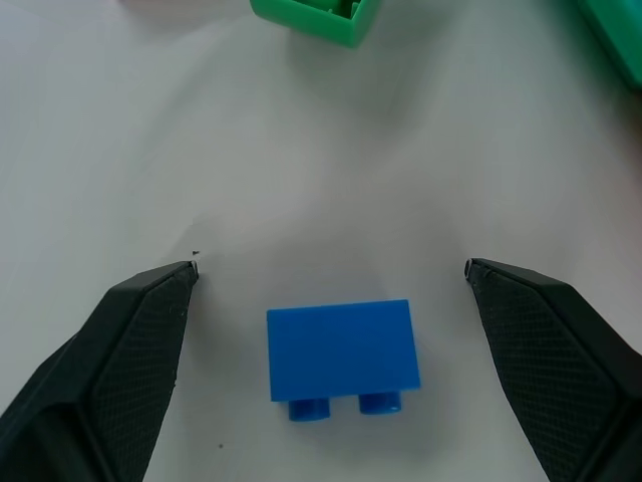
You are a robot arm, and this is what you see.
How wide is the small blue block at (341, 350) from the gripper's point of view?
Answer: 18 millimeters
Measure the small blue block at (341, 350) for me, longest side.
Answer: 29 millimeters
